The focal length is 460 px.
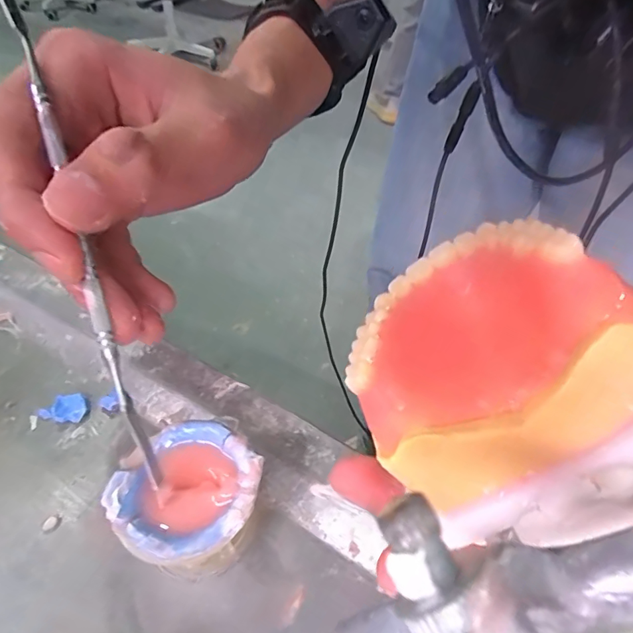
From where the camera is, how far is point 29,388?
21.3 centimetres

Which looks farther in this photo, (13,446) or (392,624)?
(13,446)

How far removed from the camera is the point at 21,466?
0.617ft

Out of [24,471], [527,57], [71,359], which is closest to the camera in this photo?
[24,471]

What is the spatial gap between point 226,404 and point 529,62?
0.404 metres

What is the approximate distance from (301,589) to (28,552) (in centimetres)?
10.0

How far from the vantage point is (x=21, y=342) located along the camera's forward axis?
23.3 centimetres

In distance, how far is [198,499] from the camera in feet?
0.482

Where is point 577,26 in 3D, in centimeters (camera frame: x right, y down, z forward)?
(19.8, -21.8, 34.7)

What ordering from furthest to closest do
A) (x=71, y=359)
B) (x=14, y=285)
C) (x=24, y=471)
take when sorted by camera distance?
1. (x=14, y=285)
2. (x=71, y=359)
3. (x=24, y=471)

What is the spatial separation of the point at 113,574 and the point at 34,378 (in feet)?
0.342

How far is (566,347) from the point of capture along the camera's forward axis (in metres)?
0.085

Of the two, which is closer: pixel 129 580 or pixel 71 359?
pixel 129 580

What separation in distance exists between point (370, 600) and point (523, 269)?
0.125 m

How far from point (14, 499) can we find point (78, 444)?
0.029m

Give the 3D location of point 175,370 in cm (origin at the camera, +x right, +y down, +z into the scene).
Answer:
(-6.5, 2.5, 21.1)

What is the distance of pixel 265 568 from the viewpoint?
6.30 inches

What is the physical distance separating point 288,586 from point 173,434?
6.6 centimetres

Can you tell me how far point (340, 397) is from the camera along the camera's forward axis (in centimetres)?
110.7

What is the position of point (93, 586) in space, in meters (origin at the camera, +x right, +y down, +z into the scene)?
(-0.077, 0.094, 0.158)

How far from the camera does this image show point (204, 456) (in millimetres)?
158

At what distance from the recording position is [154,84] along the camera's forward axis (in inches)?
6.58

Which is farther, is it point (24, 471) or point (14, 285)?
point (14, 285)
